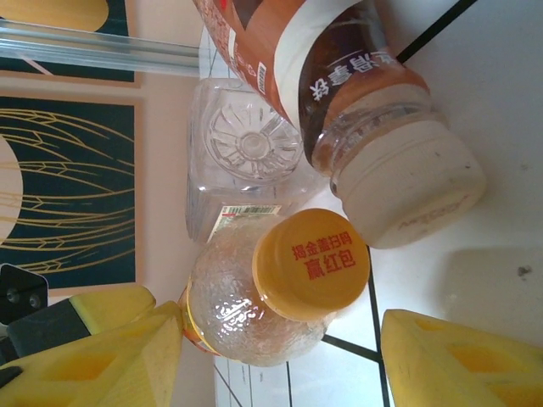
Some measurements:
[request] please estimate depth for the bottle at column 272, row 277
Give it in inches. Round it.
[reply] about 4 in
